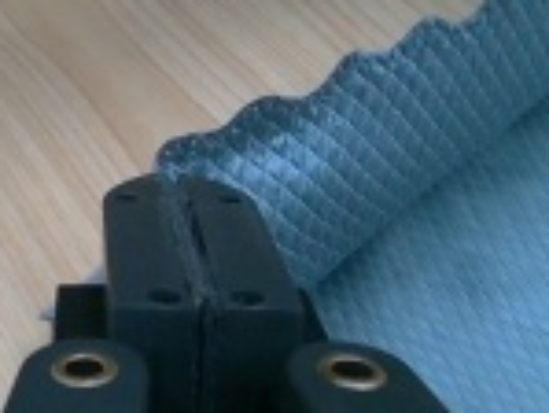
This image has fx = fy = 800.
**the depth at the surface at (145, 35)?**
approximately 7.8in

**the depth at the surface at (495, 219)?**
approximately 6.9in

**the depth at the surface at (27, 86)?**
approximately 7.2in

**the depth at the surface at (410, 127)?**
approximately 5.9in

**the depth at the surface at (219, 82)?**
approximately 7.5in

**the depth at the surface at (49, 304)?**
approximately 5.8in

